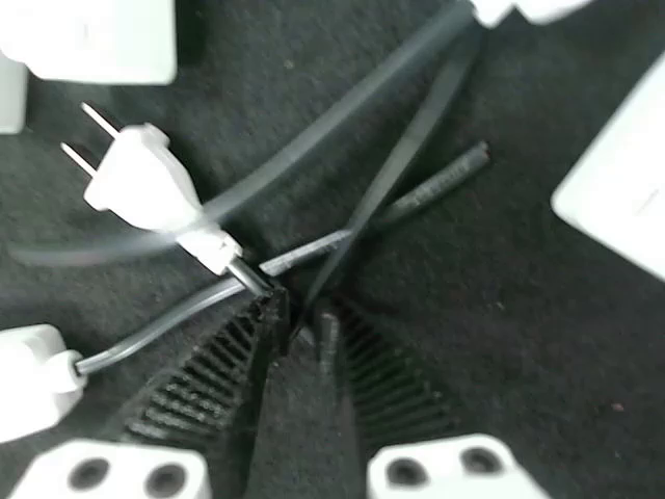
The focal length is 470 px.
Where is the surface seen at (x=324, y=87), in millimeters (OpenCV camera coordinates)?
(0, -37, 113)

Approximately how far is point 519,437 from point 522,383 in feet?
0.055

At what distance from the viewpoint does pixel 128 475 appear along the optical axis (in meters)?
0.072

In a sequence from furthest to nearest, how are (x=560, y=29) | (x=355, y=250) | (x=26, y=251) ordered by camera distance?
(x=26, y=251), (x=355, y=250), (x=560, y=29)

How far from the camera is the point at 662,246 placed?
9.2 cm

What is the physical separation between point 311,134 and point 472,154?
0.125ft

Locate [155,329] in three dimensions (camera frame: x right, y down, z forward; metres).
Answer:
(-0.051, 0.026, 0.140)

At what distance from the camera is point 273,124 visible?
11.8 cm

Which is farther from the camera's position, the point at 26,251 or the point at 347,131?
the point at 26,251

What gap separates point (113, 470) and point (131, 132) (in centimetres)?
7.6

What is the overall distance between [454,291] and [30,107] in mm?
126

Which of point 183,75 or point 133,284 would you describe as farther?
point 133,284

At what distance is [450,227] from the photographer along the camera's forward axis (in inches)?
4.59

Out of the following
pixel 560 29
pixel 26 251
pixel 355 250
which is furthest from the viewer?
pixel 26 251

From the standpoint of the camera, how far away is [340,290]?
0.128 meters

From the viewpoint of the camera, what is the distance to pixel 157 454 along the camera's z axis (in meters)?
0.077

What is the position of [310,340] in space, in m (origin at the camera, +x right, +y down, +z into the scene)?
(-0.005, 0.027, 0.130)

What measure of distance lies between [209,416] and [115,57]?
0.253ft

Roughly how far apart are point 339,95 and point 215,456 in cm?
8.2

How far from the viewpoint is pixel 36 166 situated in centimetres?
13.7

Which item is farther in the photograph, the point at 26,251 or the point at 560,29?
the point at 26,251

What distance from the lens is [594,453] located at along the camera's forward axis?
126 mm

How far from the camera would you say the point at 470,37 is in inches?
4.07
